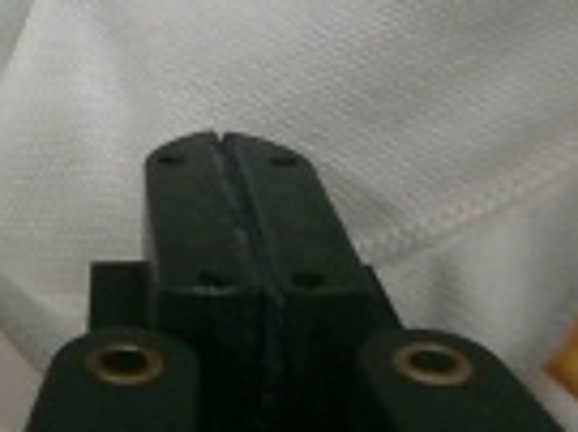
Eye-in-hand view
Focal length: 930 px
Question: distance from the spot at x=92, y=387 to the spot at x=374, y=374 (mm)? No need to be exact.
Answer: Roughly 20 millimetres.

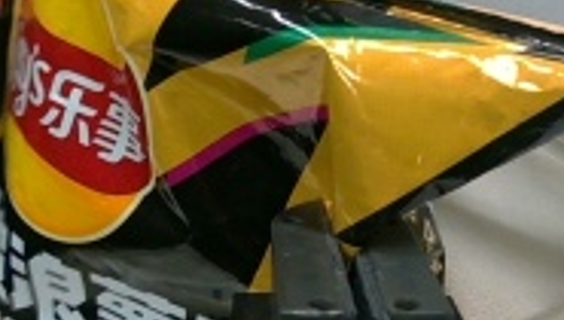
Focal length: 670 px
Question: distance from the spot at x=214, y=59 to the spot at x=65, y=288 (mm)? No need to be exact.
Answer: Roughly 73 millimetres.

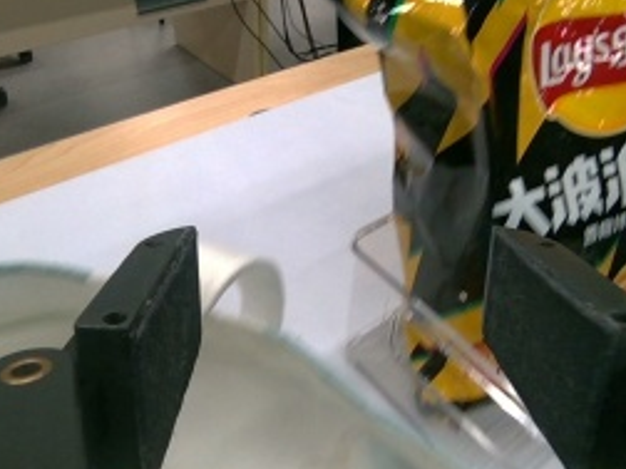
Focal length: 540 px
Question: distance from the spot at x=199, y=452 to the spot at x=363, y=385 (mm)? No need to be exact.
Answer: Roughly 87 millimetres.

